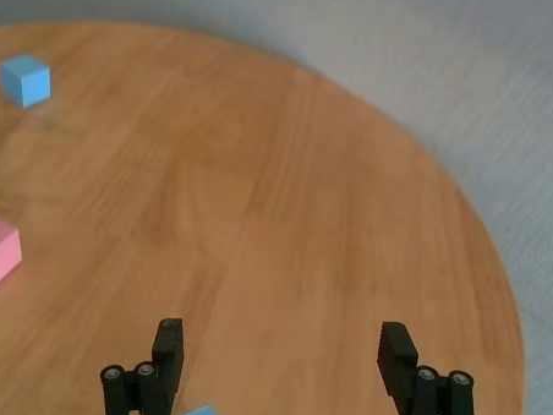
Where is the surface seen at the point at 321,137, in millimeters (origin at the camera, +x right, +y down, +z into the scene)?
(46, -72, 505)

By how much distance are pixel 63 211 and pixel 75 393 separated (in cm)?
14.0

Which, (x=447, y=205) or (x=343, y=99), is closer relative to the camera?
(x=447, y=205)

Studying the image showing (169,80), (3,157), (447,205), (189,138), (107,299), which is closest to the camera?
(107,299)

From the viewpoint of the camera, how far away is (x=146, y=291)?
1.042ft

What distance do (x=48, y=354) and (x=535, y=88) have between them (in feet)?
1.539

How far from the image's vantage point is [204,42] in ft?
1.937

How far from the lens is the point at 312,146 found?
1.606ft

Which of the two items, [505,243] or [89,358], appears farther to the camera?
[505,243]

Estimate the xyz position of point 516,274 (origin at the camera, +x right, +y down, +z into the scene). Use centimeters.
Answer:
(27.2, 7.6, 56.0)

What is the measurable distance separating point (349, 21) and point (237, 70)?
13.8 cm

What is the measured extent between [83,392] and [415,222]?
0.309 m

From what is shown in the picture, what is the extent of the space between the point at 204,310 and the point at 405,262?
17.6 centimetres

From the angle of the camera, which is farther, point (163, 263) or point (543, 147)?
point (543, 147)

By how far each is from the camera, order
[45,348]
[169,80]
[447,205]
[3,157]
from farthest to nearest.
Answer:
1. [169,80]
2. [447,205]
3. [3,157]
4. [45,348]

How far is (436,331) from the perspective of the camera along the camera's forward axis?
1.184 feet

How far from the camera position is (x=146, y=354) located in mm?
286

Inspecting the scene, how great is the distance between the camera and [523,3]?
444 millimetres

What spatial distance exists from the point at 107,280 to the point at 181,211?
87mm

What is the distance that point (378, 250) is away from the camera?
1.331 feet

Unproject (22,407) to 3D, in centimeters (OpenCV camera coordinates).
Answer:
(-13.4, 10.6, 24.7)

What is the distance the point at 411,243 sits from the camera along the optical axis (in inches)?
16.64

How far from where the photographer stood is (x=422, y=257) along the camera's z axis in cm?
41.4
